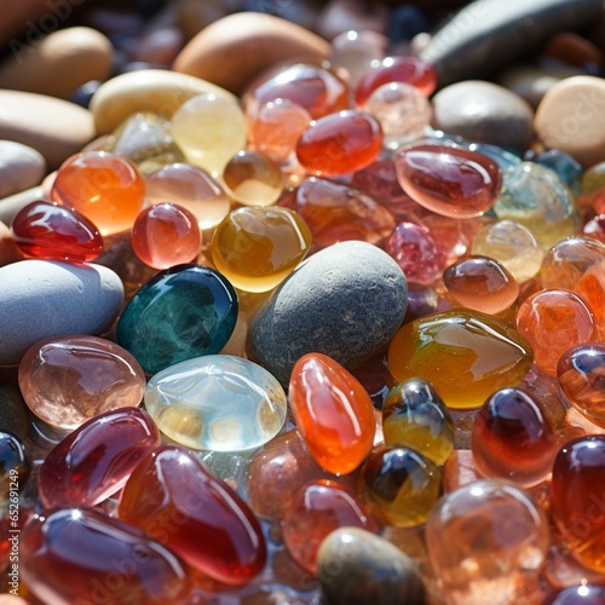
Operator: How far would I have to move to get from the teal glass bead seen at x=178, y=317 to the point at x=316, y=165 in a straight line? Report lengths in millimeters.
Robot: 46 mm.
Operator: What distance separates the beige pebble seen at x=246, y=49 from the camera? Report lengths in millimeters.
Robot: 265 mm.
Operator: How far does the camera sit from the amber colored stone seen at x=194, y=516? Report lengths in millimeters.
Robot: 159 mm.
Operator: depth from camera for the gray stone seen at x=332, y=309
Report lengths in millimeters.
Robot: 187 mm.
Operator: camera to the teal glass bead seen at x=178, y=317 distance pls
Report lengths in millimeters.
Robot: 190 mm.
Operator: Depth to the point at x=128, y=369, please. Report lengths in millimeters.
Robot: 182 mm.
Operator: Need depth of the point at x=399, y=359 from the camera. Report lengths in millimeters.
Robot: 188 mm.
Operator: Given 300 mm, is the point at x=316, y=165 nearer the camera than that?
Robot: Yes.
